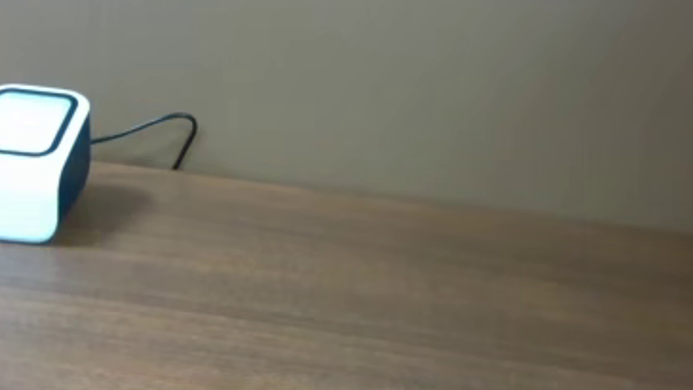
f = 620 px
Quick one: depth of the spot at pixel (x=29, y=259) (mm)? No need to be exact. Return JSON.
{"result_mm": 438}

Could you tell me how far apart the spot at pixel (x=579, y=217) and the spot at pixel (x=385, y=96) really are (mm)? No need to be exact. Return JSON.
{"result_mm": 245}

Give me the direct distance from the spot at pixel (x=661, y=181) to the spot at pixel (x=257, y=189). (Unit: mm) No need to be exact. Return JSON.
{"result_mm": 410}

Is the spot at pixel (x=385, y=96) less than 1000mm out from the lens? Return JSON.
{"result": true}

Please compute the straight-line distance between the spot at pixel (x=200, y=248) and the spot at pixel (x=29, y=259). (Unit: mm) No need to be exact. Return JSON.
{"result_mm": 128}

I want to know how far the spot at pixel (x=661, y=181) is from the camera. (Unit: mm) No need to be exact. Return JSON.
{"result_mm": 649}

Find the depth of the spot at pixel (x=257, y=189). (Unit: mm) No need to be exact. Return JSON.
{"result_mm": 609}

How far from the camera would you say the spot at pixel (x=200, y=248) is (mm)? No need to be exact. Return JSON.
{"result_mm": 492}

